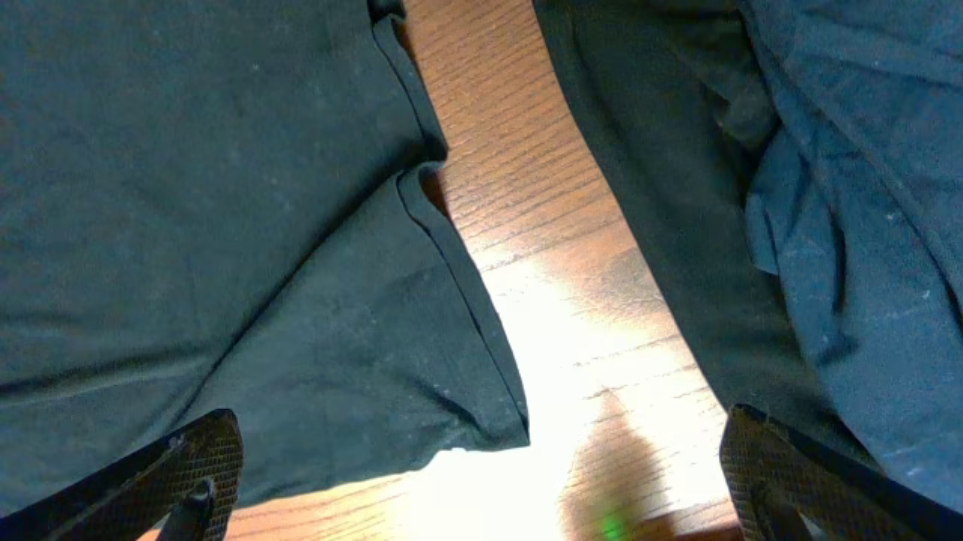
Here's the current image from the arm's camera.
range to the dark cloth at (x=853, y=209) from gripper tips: 18.1 centimeters
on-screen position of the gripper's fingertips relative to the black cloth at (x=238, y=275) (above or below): below
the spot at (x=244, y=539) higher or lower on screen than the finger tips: lower
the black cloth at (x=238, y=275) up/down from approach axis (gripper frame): down by 4.5 centimeters
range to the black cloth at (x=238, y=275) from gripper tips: 22.3 centimeters
